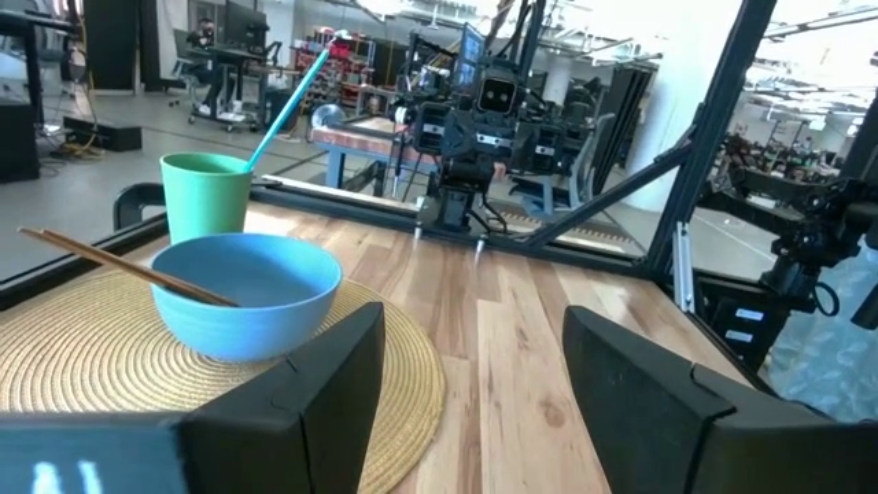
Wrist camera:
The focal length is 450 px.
Measured at the fingertips, my distance to the bowl at pixel x=247, y=291 is 393 millimeters.
